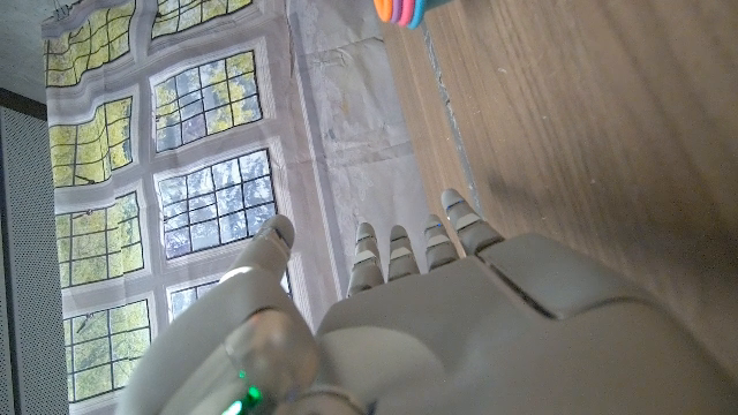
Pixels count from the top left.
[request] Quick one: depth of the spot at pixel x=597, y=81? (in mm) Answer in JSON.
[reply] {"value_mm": 91}
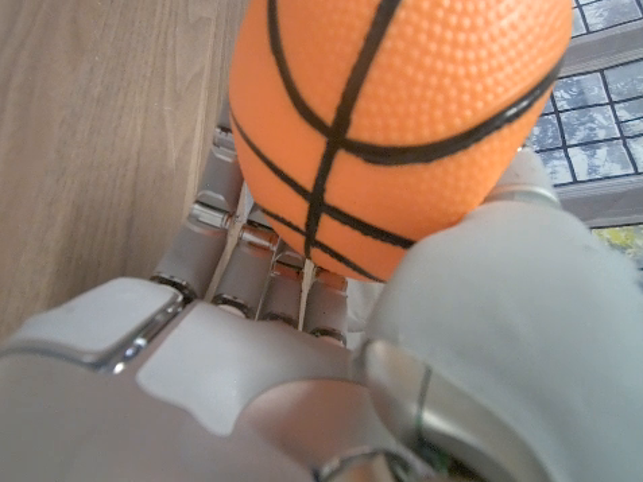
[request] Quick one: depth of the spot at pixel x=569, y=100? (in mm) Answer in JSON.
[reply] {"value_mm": 478}
